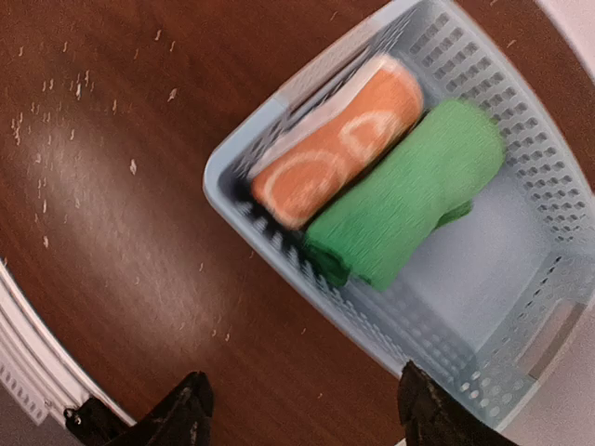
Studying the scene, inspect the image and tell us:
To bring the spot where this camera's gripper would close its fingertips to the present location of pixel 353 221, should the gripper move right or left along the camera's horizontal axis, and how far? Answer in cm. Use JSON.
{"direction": "right", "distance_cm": 3.0}

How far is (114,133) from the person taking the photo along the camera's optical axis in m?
0.243

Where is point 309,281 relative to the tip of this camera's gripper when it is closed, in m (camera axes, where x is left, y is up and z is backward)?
(-0.002, 0.019, -0.092)

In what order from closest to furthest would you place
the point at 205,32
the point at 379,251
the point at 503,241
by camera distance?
the point at 379,251
the point at 205,32
the point at 503,241

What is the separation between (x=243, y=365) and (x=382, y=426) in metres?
0.216

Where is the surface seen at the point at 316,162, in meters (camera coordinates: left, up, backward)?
(-0.009, 0.036, -0.190)

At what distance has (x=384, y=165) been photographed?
202 millimetres

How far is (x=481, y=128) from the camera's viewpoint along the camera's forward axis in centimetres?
20.5

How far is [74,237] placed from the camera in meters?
0.237

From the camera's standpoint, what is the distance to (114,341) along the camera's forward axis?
238 mm

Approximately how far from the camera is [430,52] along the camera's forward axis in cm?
22.6

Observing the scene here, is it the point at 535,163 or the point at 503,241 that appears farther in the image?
the point at 503,241

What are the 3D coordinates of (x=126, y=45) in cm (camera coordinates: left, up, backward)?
(17.4, 17.4, -24.6)

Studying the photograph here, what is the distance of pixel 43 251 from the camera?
0.761ft

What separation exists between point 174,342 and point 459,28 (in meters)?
0.344

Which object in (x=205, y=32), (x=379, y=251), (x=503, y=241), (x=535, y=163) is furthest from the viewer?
(x=503, y=241)

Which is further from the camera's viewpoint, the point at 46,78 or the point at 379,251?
the point at 46,78

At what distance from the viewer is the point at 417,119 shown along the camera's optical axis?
0.686 ft

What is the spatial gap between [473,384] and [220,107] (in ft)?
1.157

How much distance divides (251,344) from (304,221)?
125mm

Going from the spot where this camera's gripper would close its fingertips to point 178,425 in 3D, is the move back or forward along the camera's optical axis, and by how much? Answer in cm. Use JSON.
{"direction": "back", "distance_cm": 2.8}

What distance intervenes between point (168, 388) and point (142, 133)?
0.759ft

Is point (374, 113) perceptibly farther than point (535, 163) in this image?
No

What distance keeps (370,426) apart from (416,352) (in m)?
0.233

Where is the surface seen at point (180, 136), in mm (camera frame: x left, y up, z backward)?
(104, 73, -250)

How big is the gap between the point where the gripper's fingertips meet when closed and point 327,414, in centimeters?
20.9

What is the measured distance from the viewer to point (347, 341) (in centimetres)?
26.0
